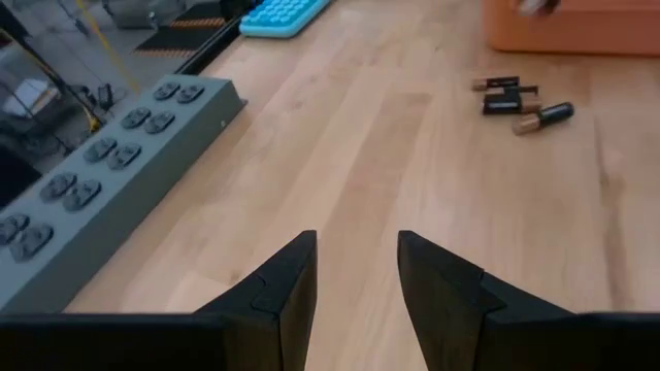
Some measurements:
How far away is the orange tray at (579,29) from the hand's fingertips?
a) 34.6 centimetres
b) 63.5 centimetres
c) 10.3 centimetres
d) 18.9 centimetres
Answer: a) 34.6 centimetres
